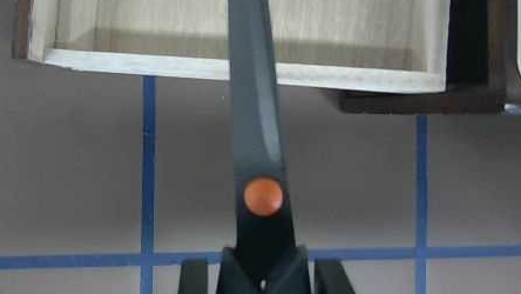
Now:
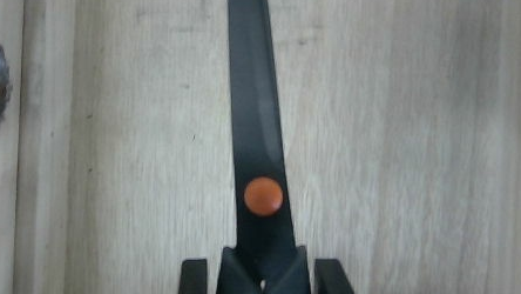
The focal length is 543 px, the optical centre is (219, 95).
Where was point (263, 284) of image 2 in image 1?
moved
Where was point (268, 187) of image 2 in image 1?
moved
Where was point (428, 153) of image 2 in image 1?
out of view
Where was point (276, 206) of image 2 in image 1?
moved
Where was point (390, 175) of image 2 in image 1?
out of view
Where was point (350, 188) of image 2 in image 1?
out of view
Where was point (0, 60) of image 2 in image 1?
out of view
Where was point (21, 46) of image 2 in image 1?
out of view
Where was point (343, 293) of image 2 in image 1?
on the gripper
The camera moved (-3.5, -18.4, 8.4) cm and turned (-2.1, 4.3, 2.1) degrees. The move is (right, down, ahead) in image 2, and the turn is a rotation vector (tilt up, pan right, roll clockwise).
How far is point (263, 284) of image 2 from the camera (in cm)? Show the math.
In image 1: it moved, so can't triangulate
Estimated depth ≈ 14.3 cm
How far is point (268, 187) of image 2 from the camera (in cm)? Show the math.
In image 1: it moved, so can't triangulate
Estimated depth ≈ 14.1 cm
